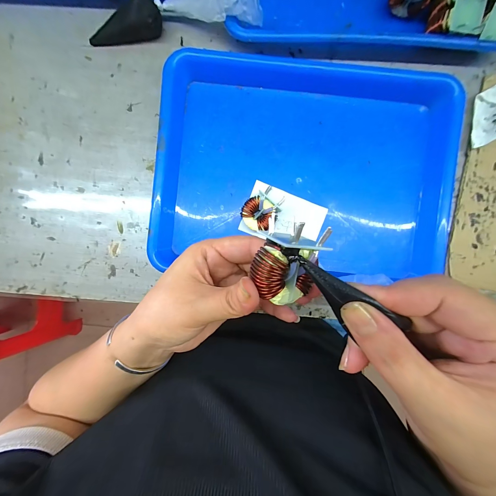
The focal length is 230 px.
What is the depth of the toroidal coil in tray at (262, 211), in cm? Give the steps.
Edges: (272, 187), (248, 228)
Physical size ≈ 5.5 cm
Size in pixels = √((272 - 248)² + (228 - 187)²) = 48 px
Distance from the camera = focal length · physical size / size in pixels = 230 · 5.5 / 48 = 26.4 cm
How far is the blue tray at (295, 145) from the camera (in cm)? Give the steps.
Edges: (154, 163), (457, 163)
Physical size ≈ 35.1 cm
Size in pixels = 457 - 154 = 303 px
Distance from the camera = focal length · physical size / size in pixels = 230 · 35.1 / 303 = 26.6 cm
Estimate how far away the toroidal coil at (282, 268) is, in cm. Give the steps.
Edges: (258, 250), (331, 250)
Physical size ≈ 4.1 cm
Size in pixels = 331 - 258 = 73 px
Distance from the camera = focal length · physical size / size in pixels = 230 · 4.1 / 73 = 12.9 cm
